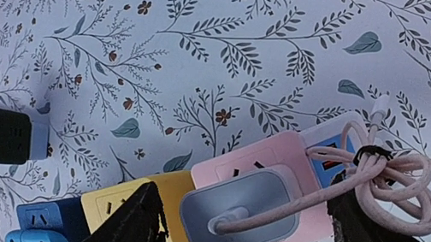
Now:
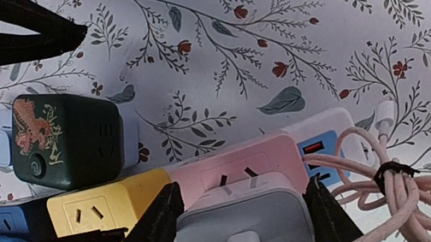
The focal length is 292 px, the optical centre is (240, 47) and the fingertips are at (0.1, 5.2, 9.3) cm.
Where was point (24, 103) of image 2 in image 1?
out of view
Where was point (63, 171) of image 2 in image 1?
out of view
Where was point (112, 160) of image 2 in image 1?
[18, 152]
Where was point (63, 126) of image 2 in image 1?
out of view
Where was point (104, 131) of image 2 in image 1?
[14, 132]
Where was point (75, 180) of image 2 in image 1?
out of view
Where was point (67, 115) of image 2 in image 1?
out of view
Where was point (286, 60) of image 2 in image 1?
[132, 97]
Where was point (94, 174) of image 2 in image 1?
[2, 157]
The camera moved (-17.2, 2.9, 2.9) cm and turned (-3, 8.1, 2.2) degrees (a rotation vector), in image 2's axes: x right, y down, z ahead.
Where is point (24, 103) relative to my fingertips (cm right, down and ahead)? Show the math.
Same point in image 1: out of view, so can't triangulate
Depth ≈ 14.4 cm
Right of the camera ≈ -13.4 cm
Down from the camera ≈ 3.5 cm
From the fingertips = (right, down, depth) - fingertips = (-13.4, 3.5, 14.4) - (0.1, 5.2, 9.3) = (-13.5, -1.7, 5.1) cm
Would the fingertips close on that exact spot? no
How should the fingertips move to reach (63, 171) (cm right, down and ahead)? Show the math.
Same point in image 1: out of view, so can't triangulate
Depth ≈ 13.1 cm
Right of the camera ≈ -9.8 cm
Down from the camera ≈ 6.9 cm
From the fingertips = (right, down, depth) - fingertips = (-9.8, 6.9, 13.1) - (0.1, 5.2, 9.3) = (-9.9, 1.7, 3.8) cm
Would the fingertips close on that exact spot? no
